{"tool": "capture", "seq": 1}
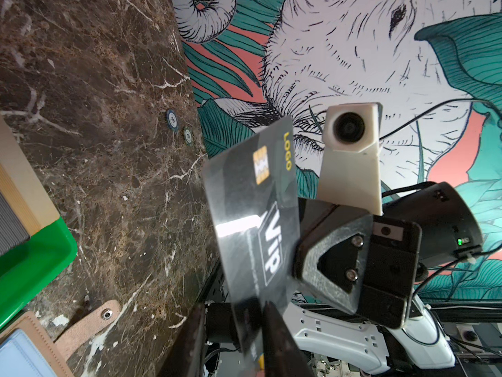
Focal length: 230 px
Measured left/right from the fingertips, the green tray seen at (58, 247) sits 13.9 centimetres left.
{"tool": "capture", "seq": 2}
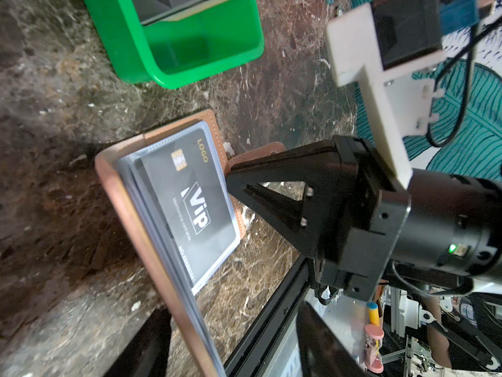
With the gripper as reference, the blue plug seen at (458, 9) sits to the right.
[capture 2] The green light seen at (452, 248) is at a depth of 12.5 centimetres.
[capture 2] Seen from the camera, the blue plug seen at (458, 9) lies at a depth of 10.3 centimetres.
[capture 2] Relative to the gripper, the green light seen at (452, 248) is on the right.
